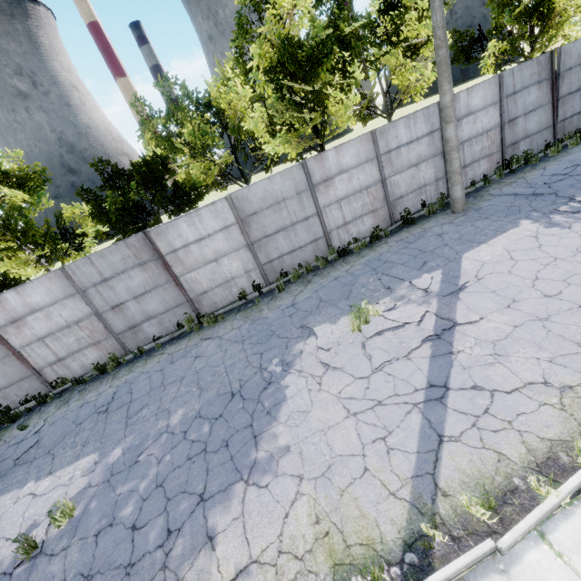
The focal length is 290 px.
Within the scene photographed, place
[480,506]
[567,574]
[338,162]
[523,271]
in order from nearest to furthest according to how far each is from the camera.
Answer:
[567,574]
[480,506]
[523,271]
[338,162]

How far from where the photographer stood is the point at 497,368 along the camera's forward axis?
506cm

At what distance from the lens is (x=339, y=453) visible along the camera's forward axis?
4.80 m

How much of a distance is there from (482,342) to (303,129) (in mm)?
9217

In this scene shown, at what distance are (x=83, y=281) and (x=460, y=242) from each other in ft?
40.1

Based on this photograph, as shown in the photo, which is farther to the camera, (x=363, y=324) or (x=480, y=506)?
(x=363, y=324)

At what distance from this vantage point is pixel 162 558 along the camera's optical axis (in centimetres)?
441

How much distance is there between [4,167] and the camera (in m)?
10.8

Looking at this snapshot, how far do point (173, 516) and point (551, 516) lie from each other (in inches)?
210

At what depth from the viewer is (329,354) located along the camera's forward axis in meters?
6.82

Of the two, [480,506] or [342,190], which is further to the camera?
[342,190]

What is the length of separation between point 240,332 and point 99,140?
7479 centimetres

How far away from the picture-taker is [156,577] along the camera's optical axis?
4.22m

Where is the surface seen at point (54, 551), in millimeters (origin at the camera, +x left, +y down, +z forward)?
(4204, 4640, 5164)

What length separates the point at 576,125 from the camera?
43.2 ft

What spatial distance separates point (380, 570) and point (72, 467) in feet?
23.5

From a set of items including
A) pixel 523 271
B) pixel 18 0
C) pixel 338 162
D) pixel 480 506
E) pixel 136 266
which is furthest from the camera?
pixel 18 0

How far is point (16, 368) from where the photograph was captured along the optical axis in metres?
10.0

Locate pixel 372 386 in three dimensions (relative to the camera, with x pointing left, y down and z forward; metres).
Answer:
(-1.61, 1.87, 5.68)

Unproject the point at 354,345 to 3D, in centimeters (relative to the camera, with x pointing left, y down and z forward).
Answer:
(-150, 128, 679)

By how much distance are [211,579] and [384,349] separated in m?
4.76

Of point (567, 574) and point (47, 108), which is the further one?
point (47, 108)

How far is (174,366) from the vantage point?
29.5 feet
